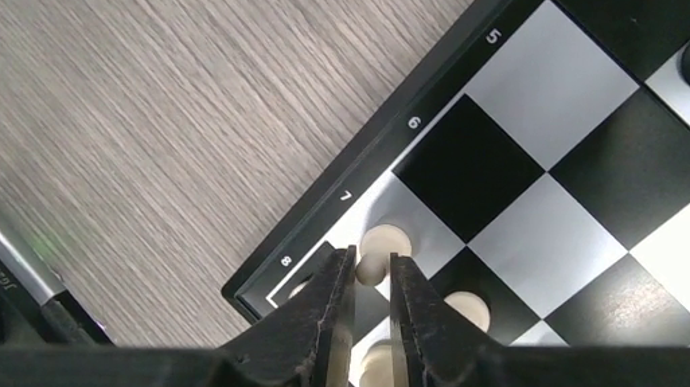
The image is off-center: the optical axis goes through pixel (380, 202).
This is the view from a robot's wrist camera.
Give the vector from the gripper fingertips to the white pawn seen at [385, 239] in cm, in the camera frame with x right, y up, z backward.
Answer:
(0.4, 0.7, -0.8)
